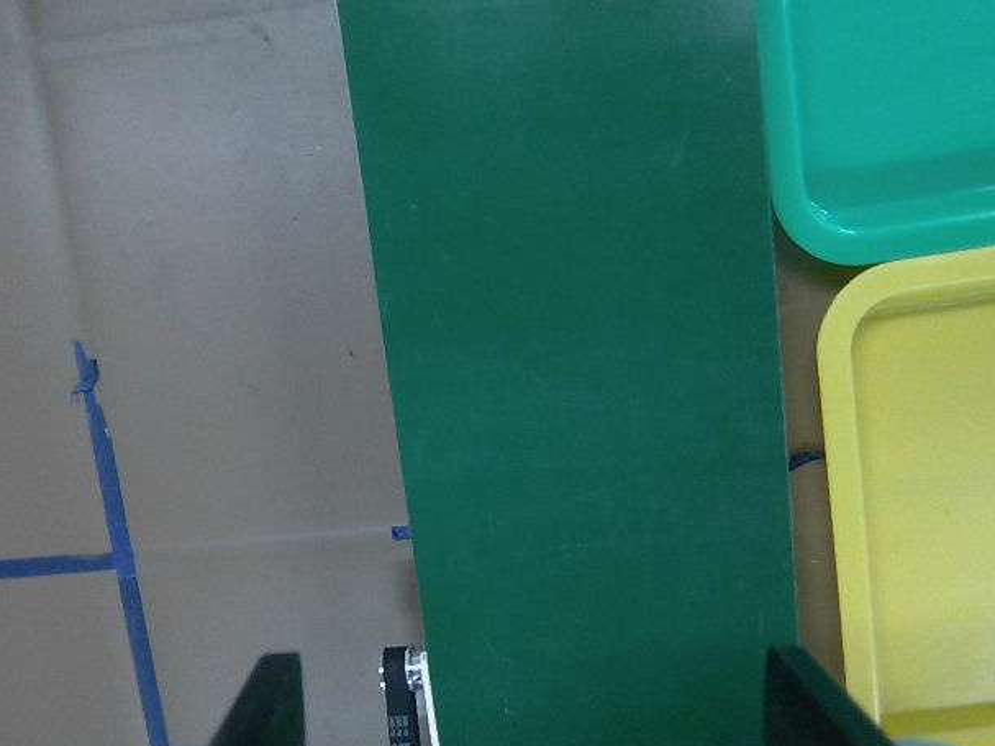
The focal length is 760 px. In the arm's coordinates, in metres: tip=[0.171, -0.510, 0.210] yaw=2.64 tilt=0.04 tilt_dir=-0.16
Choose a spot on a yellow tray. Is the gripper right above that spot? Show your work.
Yellow tray: pixel (905, 351)
Where the gripper would land: (519, 506)
Offset right in the picture ≈ 0.180 m
Offset up in the picture ≈ 0.054 m
Picture right, in the arm's axes = (cos(yaw), sin(yaw)) = (cos(2.64), sin(2.64)) = (-0.877, 0.481)
Picture up, in the arm's axes = (-sin(yaw), cos(yaw)) = (-0.481, -0.877)
Move = offset right × picture right + offset up × picture up = 0.180 × (-0.877, 0.481) + 0.054 × (-0.481, -0.877) = (-0.184, 0.039) m
Goal = tip + move = (0.171, -0.510) + (-0.184, 0.039) = (-0.013, -0.471) m
Length of the move = √((-0.184)² + 0.039²) = 0.188 m
Lined up (within 0.02 m)? 0.188 ≥ 0.02, so no
